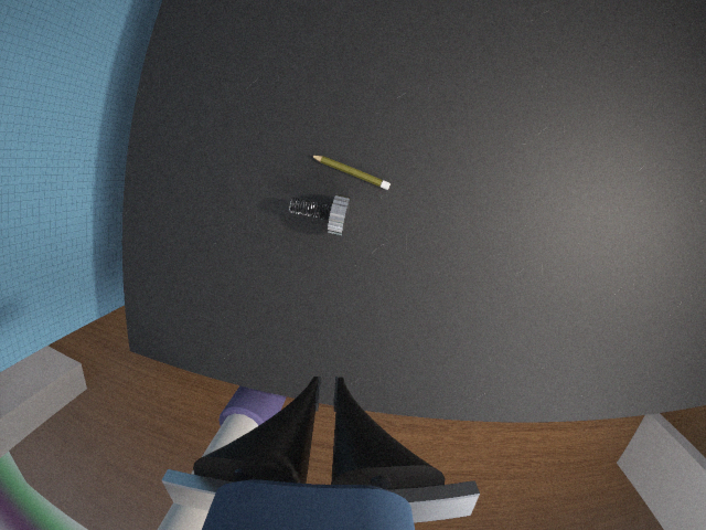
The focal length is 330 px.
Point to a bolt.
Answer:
[324,211]

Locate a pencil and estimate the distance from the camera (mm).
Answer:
(352,171), 391 mm

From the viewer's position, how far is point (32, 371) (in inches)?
50.07

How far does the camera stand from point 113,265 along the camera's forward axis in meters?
0.622

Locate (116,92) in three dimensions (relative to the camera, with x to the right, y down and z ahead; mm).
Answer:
(-506, -369, 502)

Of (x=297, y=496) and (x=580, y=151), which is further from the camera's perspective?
(x=580, y=151)

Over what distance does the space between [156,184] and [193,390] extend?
1431 mm

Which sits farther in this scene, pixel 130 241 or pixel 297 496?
pixel 130 241

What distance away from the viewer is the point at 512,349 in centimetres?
43.4

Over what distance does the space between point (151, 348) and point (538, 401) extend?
2.174 feet

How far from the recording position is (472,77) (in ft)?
1.181

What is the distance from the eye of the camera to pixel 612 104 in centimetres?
34.3

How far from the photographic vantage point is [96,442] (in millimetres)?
1733

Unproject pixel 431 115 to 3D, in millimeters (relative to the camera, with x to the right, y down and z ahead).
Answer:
(100, -189, 376)

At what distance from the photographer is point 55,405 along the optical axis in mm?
1282

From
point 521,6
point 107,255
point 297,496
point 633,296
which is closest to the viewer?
point 297,496

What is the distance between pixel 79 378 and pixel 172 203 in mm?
2067

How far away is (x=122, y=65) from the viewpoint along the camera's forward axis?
0.490 metres

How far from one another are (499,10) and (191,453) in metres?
2.318
